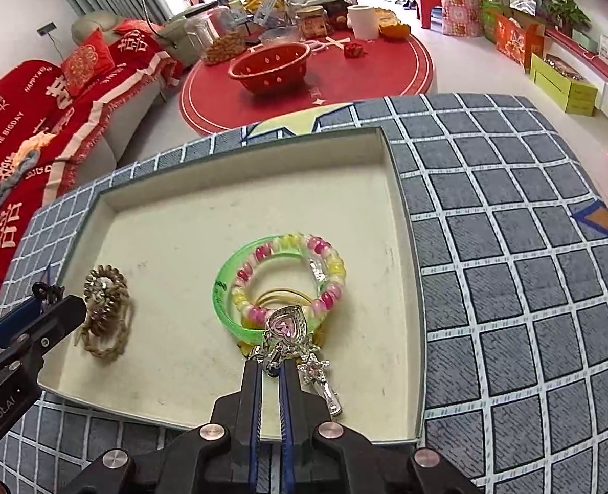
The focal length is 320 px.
What is the true 3D distance from the shallow cream tray near (404, 229) to the pink stone near (285, 326)?
approximately 9.5 cm
What is the true 3D distance from the spot at (89, 81) to the silver charm near (322, 382)?
approximately 219.1 cm
What is the true 3D distance from the spot at (516, 419) to the spot at (332, 49)?
approximately 86.5 cm
What is the true 3D distance from the spot at (436, 48) to the spot at (289, 356)?
approximately 217.4 cm
What is the true 3D distance from the spot at (221, 342) to the spot at (71, 163)?
approximately 119.3 cm
From the viewpoint of this shot, is the spot at (289, 356) under 30 cm away? Answer yes or no.
yes
